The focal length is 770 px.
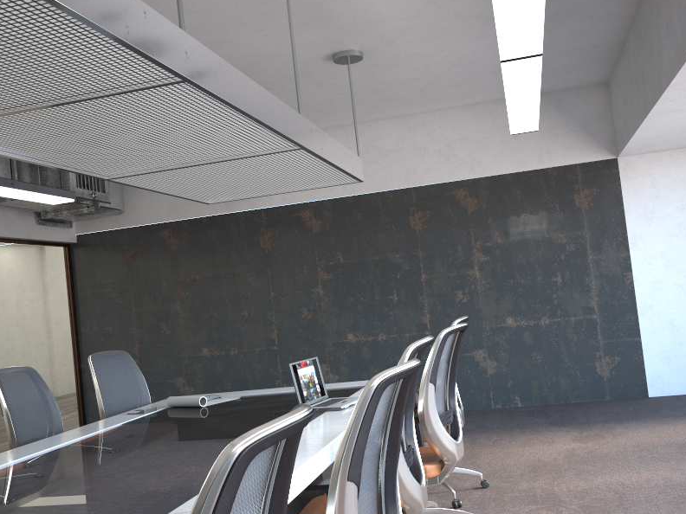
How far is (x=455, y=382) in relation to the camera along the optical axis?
4304mm

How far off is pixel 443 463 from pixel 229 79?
227cm

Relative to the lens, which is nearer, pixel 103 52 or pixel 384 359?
pixel 103 52

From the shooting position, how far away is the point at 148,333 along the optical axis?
30.8ft

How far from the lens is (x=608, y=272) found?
814 cm

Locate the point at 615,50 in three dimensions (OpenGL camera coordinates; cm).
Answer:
(249, 189, -702)

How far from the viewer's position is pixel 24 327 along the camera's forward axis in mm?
8674

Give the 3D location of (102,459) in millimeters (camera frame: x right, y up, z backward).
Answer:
(-1104, -933, -3529)

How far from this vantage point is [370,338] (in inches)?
344

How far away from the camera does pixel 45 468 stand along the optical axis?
3468mm

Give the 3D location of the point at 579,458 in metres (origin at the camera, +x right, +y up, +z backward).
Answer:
(1.76, -1.49, -5.69)

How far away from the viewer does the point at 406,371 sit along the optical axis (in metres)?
2.09

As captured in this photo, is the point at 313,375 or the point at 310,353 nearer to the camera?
the point at 313,375

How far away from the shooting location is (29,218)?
8803 mm

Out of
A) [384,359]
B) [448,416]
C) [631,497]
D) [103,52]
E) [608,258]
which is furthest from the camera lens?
[384,359]

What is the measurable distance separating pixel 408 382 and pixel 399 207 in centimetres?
645

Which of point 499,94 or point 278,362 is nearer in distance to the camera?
point 499,94

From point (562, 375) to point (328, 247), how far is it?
2945 millimetres

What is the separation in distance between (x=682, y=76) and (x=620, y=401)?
13.5 ft

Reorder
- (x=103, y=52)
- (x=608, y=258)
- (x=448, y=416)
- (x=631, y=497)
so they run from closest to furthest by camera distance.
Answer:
(x=103, y=52) < (x=448, y=416) < (x=631, y=497) < (x=608, y=258)

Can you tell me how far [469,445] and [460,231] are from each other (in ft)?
8.94

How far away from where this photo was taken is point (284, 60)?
6.26 metres

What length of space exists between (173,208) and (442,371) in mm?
5870
